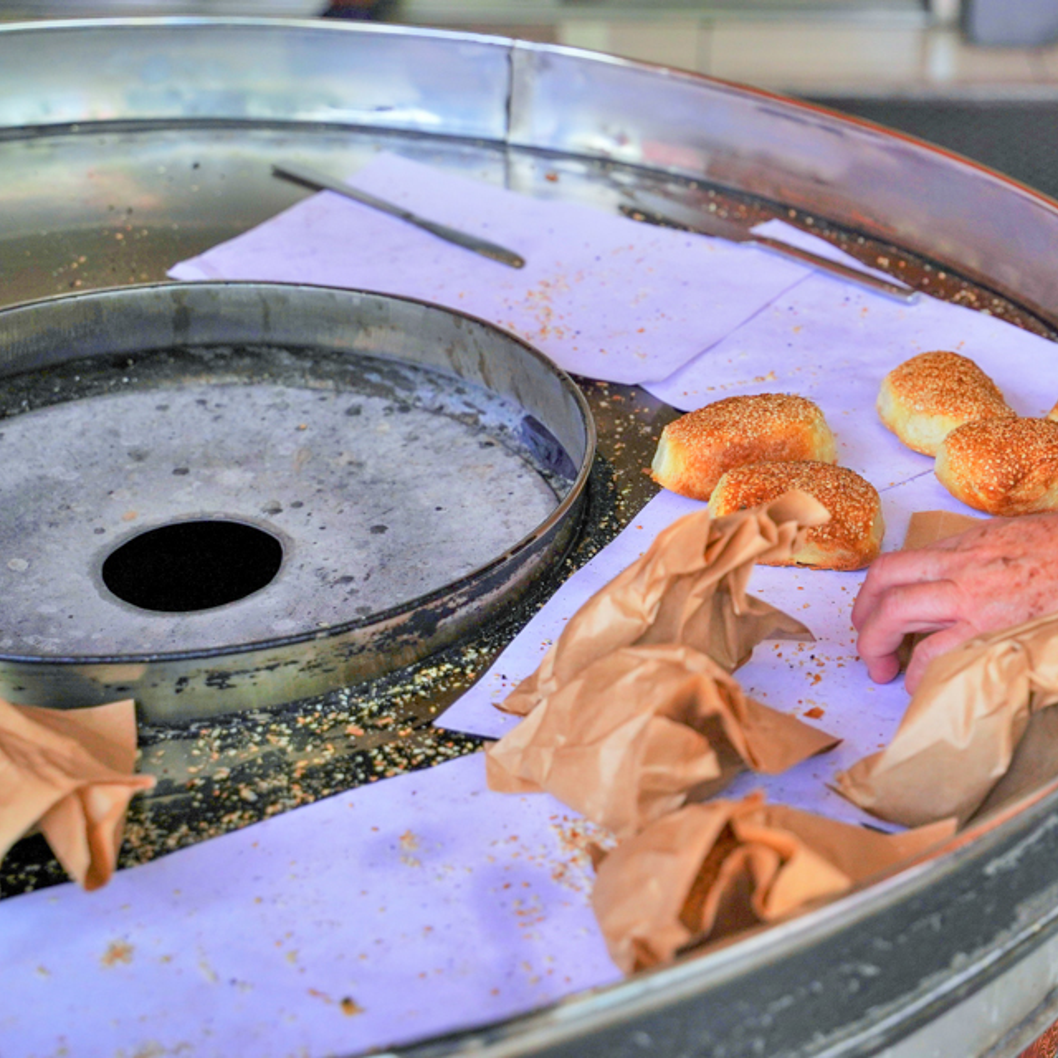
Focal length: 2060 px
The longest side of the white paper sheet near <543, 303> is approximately 0.4 meters.
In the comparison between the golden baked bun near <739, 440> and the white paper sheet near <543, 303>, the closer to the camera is the golden baked bun.
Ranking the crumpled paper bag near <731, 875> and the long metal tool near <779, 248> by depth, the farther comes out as the long metal tool.
